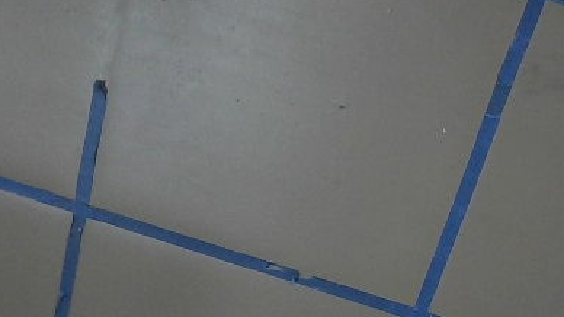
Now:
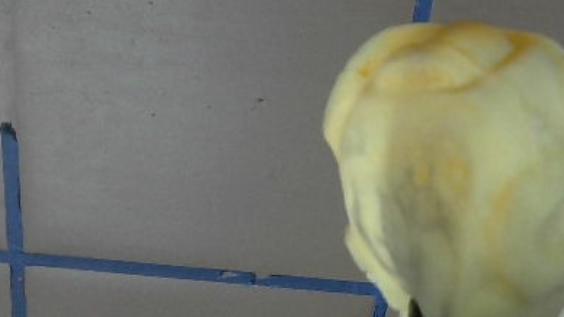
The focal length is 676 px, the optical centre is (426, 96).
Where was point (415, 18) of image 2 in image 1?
[508, 57]
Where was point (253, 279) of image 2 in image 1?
[297, 277]
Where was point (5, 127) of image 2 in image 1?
[98, 84]
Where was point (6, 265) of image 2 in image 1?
[70, 214]
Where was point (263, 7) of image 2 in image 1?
[364, 20]
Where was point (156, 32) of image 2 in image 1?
[257, 23]
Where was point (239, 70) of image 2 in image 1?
[327, 74]
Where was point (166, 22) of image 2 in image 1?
[269, 16]
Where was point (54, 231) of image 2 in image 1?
[121, 191]
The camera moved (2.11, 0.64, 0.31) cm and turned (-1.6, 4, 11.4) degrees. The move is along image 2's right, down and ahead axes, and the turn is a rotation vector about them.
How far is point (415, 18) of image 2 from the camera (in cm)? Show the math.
In image 1: (508, 57)
Lens distortion: small
With the camera's turn undone = (508, 57) rotated by (1.6, -4, -11.4) degrees = (450, 28)
Parallax in x = 450 − 415 = 35 px
Pixels from centre = 450 − 426 = 24 px
Depth = (focal length × move right − pixels from centre × move ahead) / parallax = (676 × 2.11 − 24 × 0.31) / 35 = (1426.36 − 7.44) / 35 = 1418.92 / 35 = 40.5 cm
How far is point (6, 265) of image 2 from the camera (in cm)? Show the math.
In image 1: (70, 214)
Lens distortion: small
With the camera's turn undone = (70, 214) rotated by (1.6, -4, -11.4) degrees = (40, 274)
Parallax in x = 40 − 6 = 34 px
Pixels from centre = 40 − 426 = -386 px
Depth = (focal length × move right − pixels from centre × move ahead) / parallax = (676 × 2.11 − (-386) × 0.31) / 34 = (1426.36 − (-119.66)) / 34 = 1546.02 / 34 = 45.5 cm
